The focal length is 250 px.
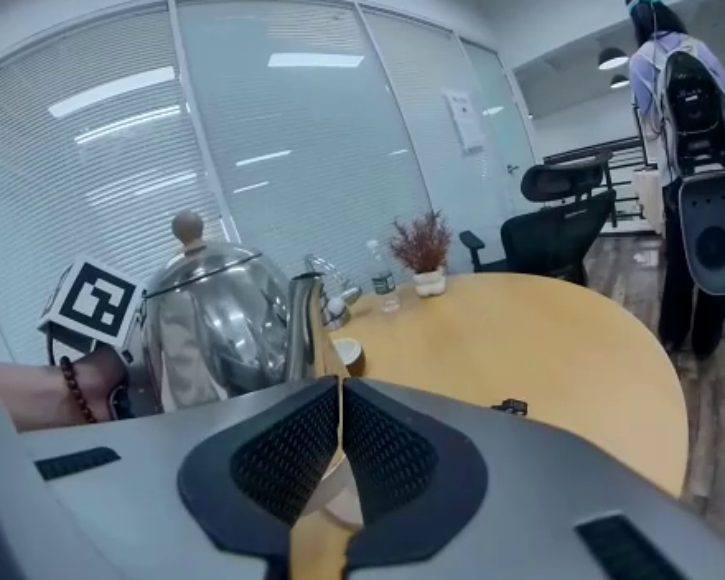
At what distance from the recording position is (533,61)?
1.84m

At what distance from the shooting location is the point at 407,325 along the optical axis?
2.227ft

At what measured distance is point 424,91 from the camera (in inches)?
51.99

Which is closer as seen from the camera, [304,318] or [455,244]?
[304,318]

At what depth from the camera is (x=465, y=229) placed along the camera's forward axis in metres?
1.59

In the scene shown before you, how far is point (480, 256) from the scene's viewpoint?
170.5cm

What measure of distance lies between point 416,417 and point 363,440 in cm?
3.1

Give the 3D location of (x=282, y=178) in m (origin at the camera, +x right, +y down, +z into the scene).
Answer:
(-0.330, -0.458, 0.933)

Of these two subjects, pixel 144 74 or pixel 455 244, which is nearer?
pixel 144 74

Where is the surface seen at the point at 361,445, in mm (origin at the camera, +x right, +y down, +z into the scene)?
(0, 64, 96)

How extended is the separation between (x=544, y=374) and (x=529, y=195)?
64.9 cm

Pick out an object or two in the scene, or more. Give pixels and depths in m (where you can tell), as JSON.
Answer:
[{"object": "round knob", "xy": [191, 224], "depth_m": 0.155}, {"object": "dark beaded bracelet", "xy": [74, 386]}]

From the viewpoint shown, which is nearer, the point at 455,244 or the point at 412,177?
the point at 412,177

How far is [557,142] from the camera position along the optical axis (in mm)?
2573

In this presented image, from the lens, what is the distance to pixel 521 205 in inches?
82.00

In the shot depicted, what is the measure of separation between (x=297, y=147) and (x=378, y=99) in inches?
23.82

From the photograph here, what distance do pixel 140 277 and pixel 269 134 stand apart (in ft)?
2.51

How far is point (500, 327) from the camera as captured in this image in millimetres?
527
